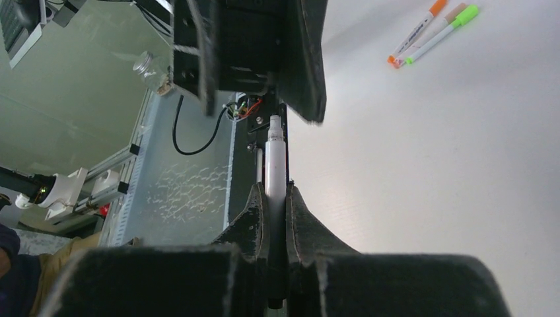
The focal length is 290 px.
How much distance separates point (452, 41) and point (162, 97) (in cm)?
79.3

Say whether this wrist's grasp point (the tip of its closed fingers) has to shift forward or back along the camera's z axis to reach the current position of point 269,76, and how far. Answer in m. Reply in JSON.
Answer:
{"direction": "forward", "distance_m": 0.039}

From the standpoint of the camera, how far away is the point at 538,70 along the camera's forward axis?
1.018ft

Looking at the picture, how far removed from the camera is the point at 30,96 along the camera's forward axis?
1.697 m

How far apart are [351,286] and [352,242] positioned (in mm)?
339

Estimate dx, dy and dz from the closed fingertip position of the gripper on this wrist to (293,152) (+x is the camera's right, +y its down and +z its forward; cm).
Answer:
(2.0, -2.6, 32.3)

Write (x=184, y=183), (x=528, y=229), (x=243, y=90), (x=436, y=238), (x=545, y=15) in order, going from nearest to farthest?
(x=243, y=90) → (x=528, y=229) → (x=436, y=238) → (x=545, y=15) → (x=184, y=183)

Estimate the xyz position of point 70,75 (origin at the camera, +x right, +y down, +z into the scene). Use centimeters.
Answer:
(-135.5, -53.2, 180.5)

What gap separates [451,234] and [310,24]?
10.37 inches

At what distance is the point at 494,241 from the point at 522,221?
30mm

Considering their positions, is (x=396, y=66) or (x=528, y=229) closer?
(x=528, y=229)

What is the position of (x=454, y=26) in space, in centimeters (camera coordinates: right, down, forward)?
(23.8, -18.3, 39.0)

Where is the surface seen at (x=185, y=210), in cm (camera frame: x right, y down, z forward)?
(-19.5, 10.4, 56.9)

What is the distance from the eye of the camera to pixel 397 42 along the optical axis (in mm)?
442

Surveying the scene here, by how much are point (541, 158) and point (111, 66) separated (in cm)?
228.5

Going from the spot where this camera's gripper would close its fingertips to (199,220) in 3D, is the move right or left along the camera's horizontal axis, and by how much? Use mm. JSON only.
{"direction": "left", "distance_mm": 152}

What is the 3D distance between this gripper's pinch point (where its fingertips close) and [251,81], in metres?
0.079

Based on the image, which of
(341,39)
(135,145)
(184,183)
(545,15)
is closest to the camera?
(545,15)

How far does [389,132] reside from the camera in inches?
15.13

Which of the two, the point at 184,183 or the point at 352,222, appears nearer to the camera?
the point at 352,222

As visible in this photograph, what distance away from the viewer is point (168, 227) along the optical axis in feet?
1.896

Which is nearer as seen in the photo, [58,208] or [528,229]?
[528,229]

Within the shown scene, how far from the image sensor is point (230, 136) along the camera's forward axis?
588mm

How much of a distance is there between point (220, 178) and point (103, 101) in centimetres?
185.6

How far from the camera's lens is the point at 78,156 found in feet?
6.514

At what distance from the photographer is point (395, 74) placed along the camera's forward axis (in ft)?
1.372

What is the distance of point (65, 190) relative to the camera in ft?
2.867
